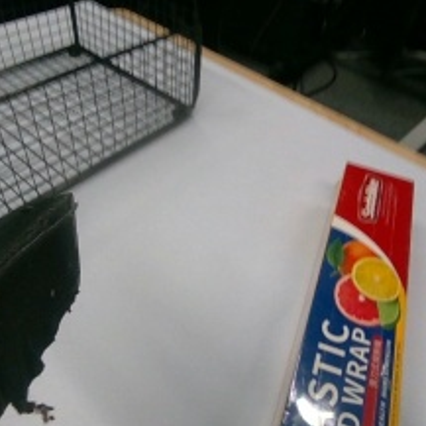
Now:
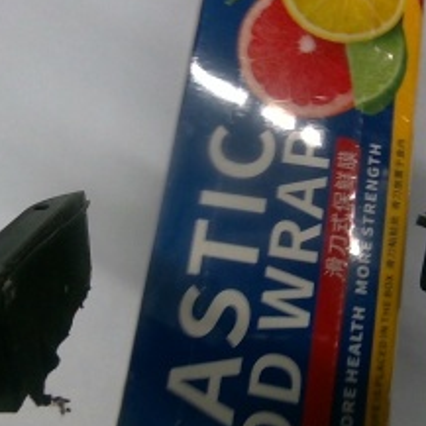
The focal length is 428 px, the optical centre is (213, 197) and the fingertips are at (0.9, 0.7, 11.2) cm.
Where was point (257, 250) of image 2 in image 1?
[341, 370]
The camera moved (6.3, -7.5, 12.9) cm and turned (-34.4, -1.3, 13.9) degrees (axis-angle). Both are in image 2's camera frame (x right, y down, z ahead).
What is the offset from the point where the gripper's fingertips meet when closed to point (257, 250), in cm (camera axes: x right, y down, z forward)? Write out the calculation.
In image 1: (341, 370)
Lens distortion: small
With the camera's turn undone = (341, 370) rotated by (34.4, 1.3, -13.9) degrees = (353, 69)
Parallax in y = 69 - 250 = -181 px
Pixels from centre = 69 - 197 = -128 px
Depth = (focal length × move down - pixels from centre × move ahead) / parallax = (428 × (-7.5) - (-128) × 12.9) / (-181) = (-3210 - (-1651.2)) / (-181) = -1558.8 / (-181) = 8.6 cm
Right of the camera = (x - centre x) × depth / focal length = (257 - 213) × 8.6 / 428 = 0.9 cm
Down from the camera = (y - centre y) × depth / focal length = (250 - 197) × 8.6 / 428 = 1.1 cm
From the fingertips = (right, down, depth) - fingertips = (0.9, 1.1, 8.6) - (0.9, 0.7, 11.2) = (0.0, 0.4, -2.6) cm
Between the fingers? maybe
